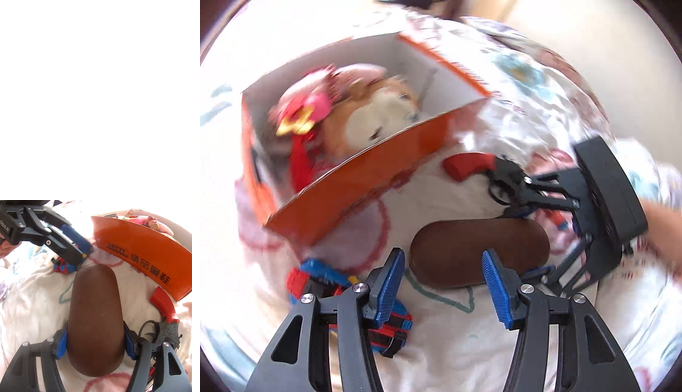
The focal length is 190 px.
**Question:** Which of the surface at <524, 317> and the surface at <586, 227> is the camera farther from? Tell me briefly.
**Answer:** Farther: the surface at <586, 227>

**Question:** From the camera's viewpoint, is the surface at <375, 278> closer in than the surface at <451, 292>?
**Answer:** yes

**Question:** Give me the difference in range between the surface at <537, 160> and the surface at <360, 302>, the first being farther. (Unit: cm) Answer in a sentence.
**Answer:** The surface at <537, 160> is 23.3 centimetres farther back.

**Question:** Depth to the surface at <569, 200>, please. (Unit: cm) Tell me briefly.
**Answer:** 17.8 centimetres or so.

